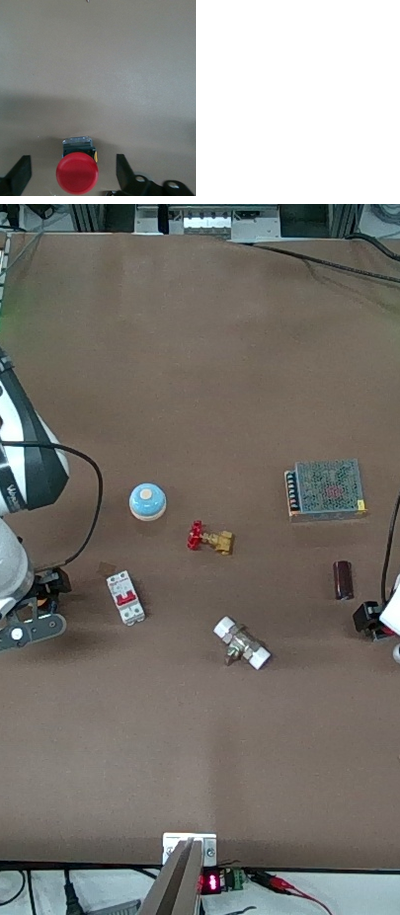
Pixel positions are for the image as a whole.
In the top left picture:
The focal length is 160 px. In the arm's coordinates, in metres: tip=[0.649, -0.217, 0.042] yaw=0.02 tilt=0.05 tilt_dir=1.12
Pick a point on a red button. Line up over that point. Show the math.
Red button: at (77, 173)
Going straight down, the gripper lands at: (74, 159)
Error right in the image ≈ 0.004 m
Error up in the image ≈ -0.001 m
Image right, in the arm's axes = (cos(yaw), sin(yaw)) = (cos(0.02), sin(0.02)) = (1.000, 0.020)
Image up, in the arm's axes = (-sin(yaw), cos(yaw)) = (-0.020, 1.000)
Move = error right × image right + error up × image up = 0.004 × (1.000, 0.020) + (-0.001) × (-0.020, 1.000) = (0.004, -0.001) m
New position = tip + move = (0.649, -0.217) + (0.004, -0.001) = (0.653, -0.218) m
Distance to move = √(0.004² + (-0.001)²) = 0.004 m
Lined up already (within 0.02 m)? 0.004 < 0.02, so yes
